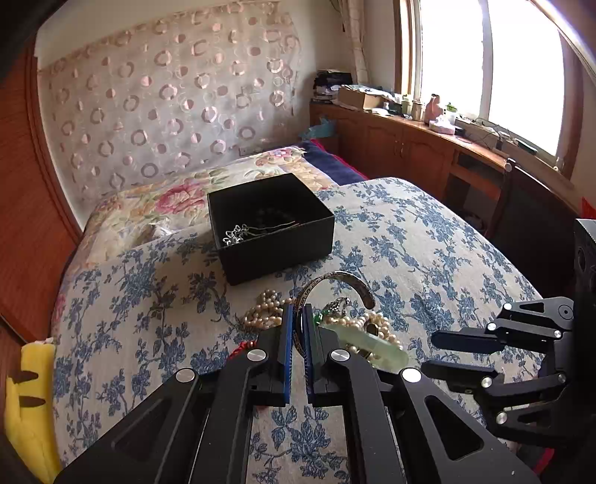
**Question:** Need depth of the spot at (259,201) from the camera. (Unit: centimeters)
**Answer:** Estimated at 32.1 cm.

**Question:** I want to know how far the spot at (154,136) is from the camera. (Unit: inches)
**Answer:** The spot at (154,136) sits about 57.1 in away.

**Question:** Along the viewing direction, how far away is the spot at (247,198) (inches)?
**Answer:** The camera is 12.3 in from the spot at (247,198).

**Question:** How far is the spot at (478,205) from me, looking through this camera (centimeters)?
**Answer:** Its depth is about 121.7 cm.

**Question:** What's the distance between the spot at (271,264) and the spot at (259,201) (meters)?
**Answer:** My estimate is 0.117 m.

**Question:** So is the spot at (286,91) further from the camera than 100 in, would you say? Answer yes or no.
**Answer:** no

